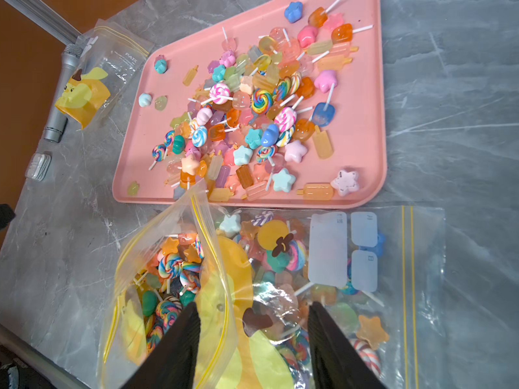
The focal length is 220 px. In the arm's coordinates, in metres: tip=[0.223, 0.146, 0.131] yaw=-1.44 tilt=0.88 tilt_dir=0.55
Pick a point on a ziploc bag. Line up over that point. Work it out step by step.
Ziploc bag: at (421, 255)
Going straight down, the gripper lands at: (307, 293)
Gap right in the image ~ 0.084 m
Gap up in the image ~ 0.026 m
Image right, in the arm's axes = (cos(yaw), sin(yaw)) = (cos(-1.44), sin(-1.44)) = (0.130, -0.991)
Image up, in the arm's axes = (-sin(yaw), cos(yaw)) = (0.991, 0.130)
Move = gap right * image right + gap up * image up = 0.084 * (0.130, -0.991) + 0.026 * (0.991, 0.130) = (0.037, -0.080) m
Goal = tip + move = (0.223, 0.146) + (0.037, -0.080) = (0.260, 0.066) m
Distance to move = sqrt(0.037**2 + (-0.080)**2) = 0.088 m
Already lined up (within 0.02 m)? 0.088 >= 0.02, so no
